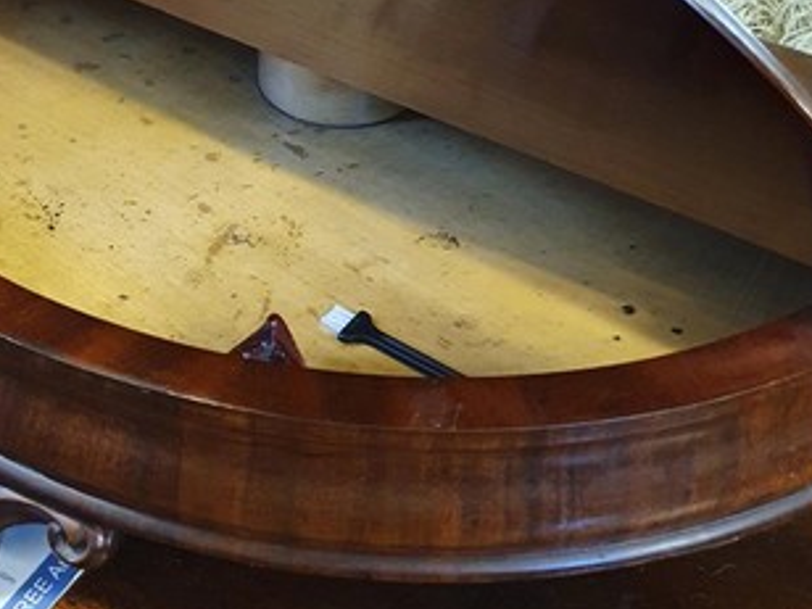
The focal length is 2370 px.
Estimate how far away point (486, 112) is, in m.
0.668
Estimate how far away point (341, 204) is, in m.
0.743
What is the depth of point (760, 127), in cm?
61.6
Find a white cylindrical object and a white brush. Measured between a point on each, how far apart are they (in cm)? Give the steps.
White cylindrical object: pixel (317, 96), depth ~ 76.5 cm
White brush: pixel (380, 341), depth ~ 68.8 cm
Difference across the image ~ 7.3 cm
Depth difference = 76.5 - 68.8 = 7.7 cm
Straight-line distance = sqrt(difference across the image**2 + depth difference**2) = sqrt(7.3**2 + 7.7**2) = 10.6 cm
